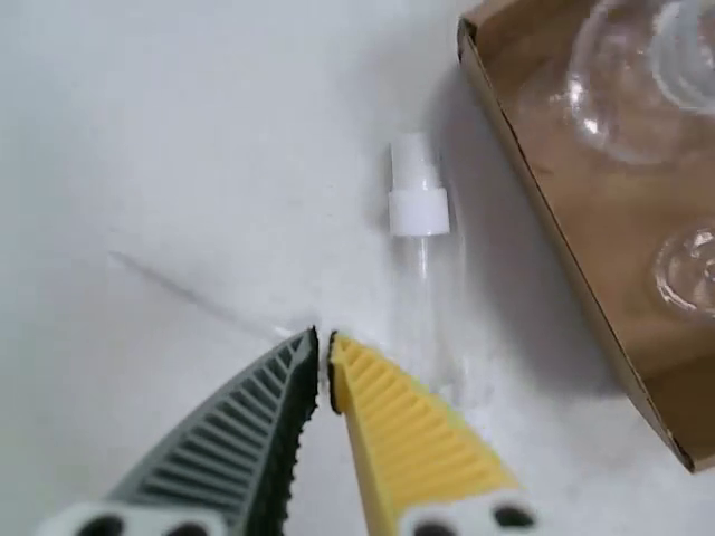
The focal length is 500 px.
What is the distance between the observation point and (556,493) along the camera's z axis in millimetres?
212

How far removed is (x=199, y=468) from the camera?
0.088 m

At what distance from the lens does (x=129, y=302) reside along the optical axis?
223mm

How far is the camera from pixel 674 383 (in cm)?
18.4

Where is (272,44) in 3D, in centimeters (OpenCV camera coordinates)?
(-3.4, -8.9, 19.9)

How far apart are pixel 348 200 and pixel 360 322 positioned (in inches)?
1.99

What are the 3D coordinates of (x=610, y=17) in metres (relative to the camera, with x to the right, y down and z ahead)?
(0.088, -0.088, 0.177)

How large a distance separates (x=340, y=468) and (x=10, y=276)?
0.172 metres

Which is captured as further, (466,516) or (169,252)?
(169,252)

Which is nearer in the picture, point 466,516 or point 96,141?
point 466,516

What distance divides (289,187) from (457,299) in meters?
0.083

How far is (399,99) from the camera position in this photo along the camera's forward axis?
19.6cm

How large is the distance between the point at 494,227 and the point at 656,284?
6.3 cm

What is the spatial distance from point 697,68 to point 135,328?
0.244 m

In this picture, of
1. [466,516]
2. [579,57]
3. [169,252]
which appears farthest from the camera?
[169,252]

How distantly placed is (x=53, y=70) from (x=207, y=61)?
0.225 ft

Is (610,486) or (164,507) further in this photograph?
(610,486)

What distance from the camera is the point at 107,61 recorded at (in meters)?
0.209

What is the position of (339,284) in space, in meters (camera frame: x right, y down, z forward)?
(-0.008, 0.006, 0.209)

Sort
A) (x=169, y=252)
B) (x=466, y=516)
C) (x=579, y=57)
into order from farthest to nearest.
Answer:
(x=169, y=252), (x=579, y=57), (x=466, y=516)

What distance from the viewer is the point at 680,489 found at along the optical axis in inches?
8.04

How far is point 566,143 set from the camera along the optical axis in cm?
18.5

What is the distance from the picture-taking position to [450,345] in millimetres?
208
